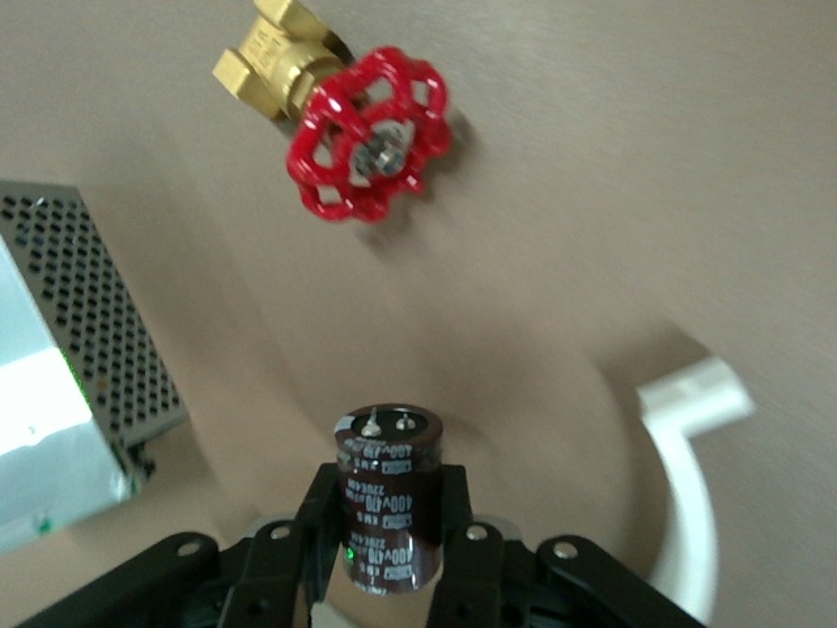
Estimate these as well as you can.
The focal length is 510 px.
In a y-up frame laid over the photo, is the y component of the offset vector from the red valve located at (x=373, y=153) toward the capacitor located at (x=387, y=441) positive or negative?
negative
Rotating the picture 90 degrees counterclockwise, which would sit farther left, the red valve located at (x=373, y=153) or the capacitor located at (x=387, y=441)?
the red valve
